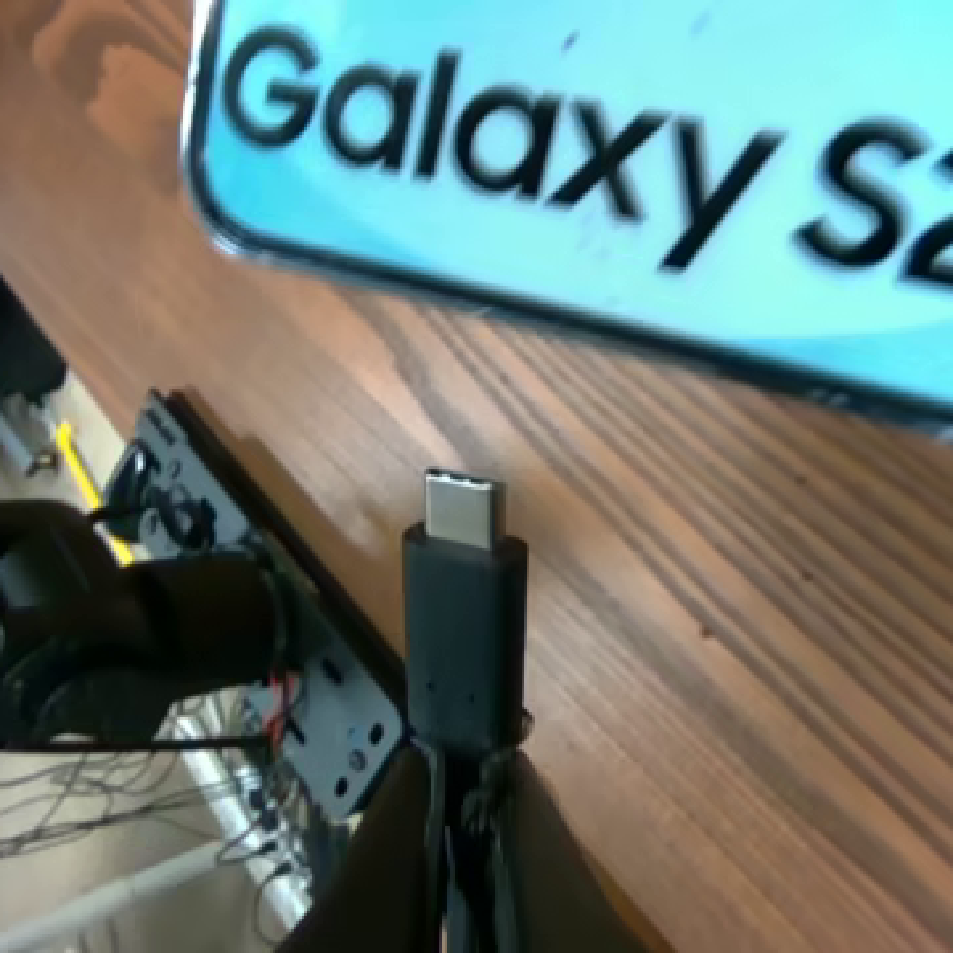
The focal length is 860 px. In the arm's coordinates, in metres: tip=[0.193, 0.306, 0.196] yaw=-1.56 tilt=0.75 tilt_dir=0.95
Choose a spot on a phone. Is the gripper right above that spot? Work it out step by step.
Phone: at (888, 202)
Spot straight below the gripper: (879, 584)
Offset right in the image ~ 0.046 m
Offset up in the image ~ 0.053 m
Image right, in the arm's axes = (cos(yaw), sin(yaw)) = (cos(-1.56), sin(-1.56)) = (0.011, -1.000)
Image up, in the arm's axes = (-sin(yaw), cos(yaw)) = (1.000, 0.011)
Move = offset right * image right + offset up * image up = 0.046 * (0.011, -1.000) + 0.053 * (1.000, 0.011) = (0.054, -0.045) m
Goal = tip + move = (0.193, 0.306) + (0.054, -0.045) = (0.247, 0.261) m
Distance to move = sqrt(0.054**2 + (-0.045)**2) = 0.070 m
Lined up (within 0.02 m)? 0.070 >= 0.02, so no
